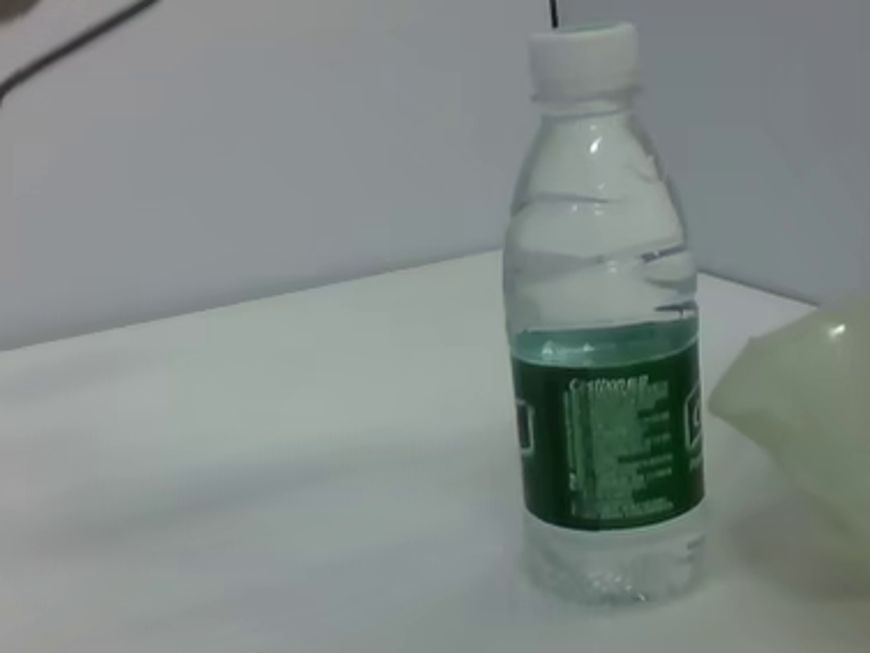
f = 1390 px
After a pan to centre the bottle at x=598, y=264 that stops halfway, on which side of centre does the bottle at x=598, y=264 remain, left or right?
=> Right
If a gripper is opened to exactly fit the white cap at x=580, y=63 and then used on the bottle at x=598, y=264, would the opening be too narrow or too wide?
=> Too narrow
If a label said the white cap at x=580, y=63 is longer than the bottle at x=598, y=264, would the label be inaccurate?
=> Yes
